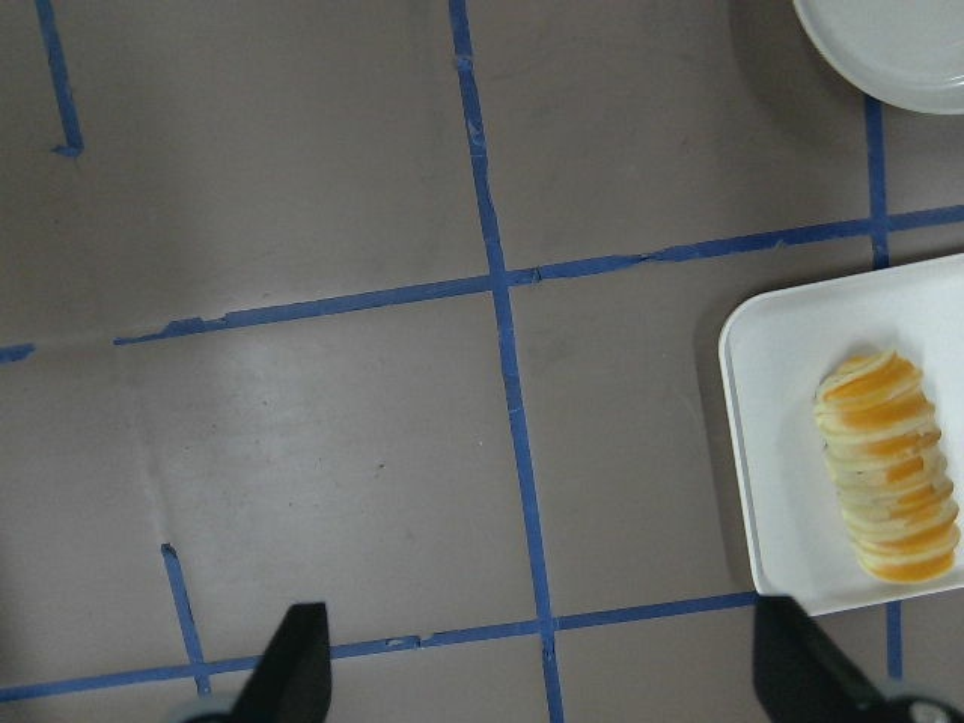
How far is the plate located at (788, 338) beyond where the jaws currently end, along the gripper axis? Measure in cm. Digits only. Answer: 29.0
Sideways move to line up with the plate located at (788, 338), please. Measure in cm. Answer: 17.9 right
From the hand camera, give the plate located at (788, 338)'s vertical offset from the gripper centerline. Measure in cm. Answer: 4.1 up
